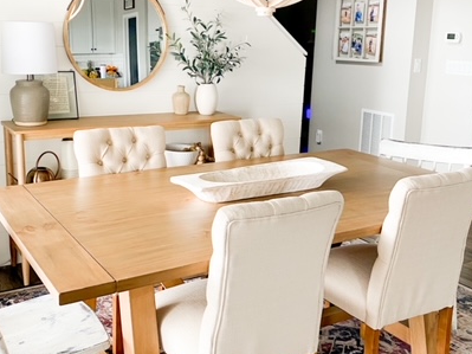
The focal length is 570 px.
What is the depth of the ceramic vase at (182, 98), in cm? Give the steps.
Edge pixels: (181, 85), (181, 115)
Actual span ≈ 20.1 cm
Apparent span = 115 - 85 = 30 px
Depth = focal length * actual span / apparent span = 570 * 20.1 / 30 = 381.9 cm
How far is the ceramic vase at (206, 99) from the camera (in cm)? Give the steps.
Edge pixels: (206, 83), (206, 116)
Actual span ≈ 21.9 cm
Apparent span = 116 - 83 = 33 px
Depth = focal length * actual span / apparent span = 570 * 21.9 / 33 = 378.3 cm
